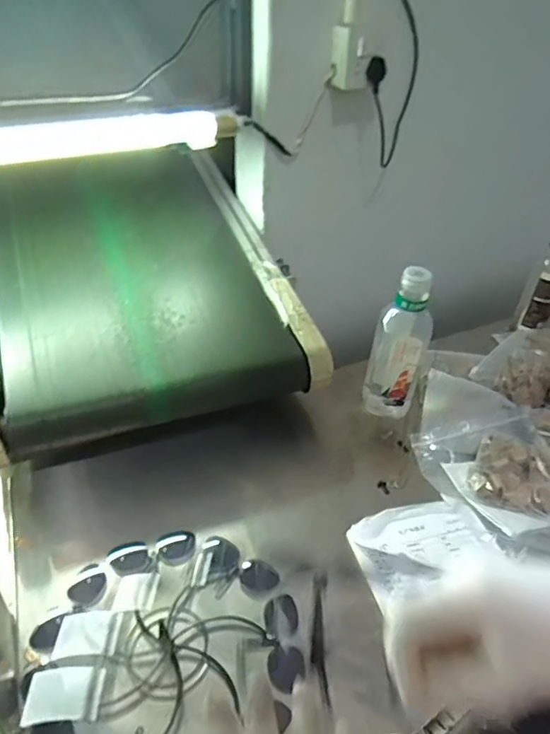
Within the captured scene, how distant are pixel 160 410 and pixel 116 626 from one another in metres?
0.263

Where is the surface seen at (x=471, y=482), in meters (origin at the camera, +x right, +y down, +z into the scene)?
(0.264, 0.156, 0.745)

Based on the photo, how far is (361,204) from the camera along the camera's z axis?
1.063m

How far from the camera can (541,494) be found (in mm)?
732

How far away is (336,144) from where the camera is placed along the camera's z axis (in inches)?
37.30

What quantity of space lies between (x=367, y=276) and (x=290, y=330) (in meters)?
0.408

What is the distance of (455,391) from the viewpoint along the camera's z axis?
2.888ft

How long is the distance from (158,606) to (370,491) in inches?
12.54

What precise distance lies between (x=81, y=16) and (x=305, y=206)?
40.94 inches

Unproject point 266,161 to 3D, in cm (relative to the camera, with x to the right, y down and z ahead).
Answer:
(-1.5, -34.7, 93.6)

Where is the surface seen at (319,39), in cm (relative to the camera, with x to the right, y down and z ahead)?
(6.7, -50.0, 84.5)

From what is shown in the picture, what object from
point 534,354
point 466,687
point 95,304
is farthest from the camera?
point 534,354

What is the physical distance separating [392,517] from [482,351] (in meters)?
0.470

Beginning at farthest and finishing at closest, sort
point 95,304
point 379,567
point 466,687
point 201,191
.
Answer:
point 201,191 > point 95,304 > point 379,567 > point 466,687

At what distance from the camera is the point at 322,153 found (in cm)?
95.9

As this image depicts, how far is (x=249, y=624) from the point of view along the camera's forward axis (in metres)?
0.603

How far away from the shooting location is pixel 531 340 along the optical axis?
101.4cm

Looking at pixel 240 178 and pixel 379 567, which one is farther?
pixel 240 178

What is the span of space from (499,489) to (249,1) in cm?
77.7

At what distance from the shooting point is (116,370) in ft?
2.437

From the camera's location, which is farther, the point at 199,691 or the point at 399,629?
the point at 199,691

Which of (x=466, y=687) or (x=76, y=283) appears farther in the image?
(x=76, y=283)

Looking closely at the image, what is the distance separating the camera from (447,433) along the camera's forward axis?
81.8 cm
